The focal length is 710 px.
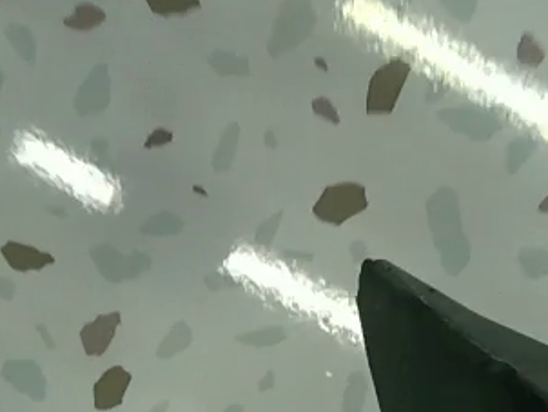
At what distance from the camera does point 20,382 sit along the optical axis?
268mm

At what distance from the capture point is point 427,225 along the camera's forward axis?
25.4 cm

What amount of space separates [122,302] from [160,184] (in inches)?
1.88

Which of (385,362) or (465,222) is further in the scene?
(465,222)

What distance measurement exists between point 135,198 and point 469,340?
0.165 metres

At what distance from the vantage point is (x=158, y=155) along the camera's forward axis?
24.5 cm

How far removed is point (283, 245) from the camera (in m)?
0.255

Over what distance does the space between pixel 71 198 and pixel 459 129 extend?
0.137 m

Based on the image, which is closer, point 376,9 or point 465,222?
point 376,9

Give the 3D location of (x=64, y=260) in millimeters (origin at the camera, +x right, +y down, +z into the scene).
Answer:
(-77, 20, 255)

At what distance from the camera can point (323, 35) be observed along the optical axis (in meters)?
0.235

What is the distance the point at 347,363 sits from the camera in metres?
0.268

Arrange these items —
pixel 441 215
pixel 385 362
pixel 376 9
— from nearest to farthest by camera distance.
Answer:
pixel 385 362 → pixel 376 9 → pixel 441 215

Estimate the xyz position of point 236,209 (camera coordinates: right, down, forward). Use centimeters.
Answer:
(-1.4, 0.1, 25.1)

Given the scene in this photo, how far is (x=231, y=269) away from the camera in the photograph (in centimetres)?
25.7

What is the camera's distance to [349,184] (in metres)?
0.249

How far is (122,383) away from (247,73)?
4.98 inches

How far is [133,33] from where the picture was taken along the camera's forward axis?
0.763 ft

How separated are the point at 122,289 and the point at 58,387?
0.049 meters

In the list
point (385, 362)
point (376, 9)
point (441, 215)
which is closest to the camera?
point (385, 362)

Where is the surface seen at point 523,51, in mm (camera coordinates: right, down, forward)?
(81, -51, 238)

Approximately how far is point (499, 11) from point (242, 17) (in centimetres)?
8.3

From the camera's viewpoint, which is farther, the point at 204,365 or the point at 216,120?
the point at 204,365
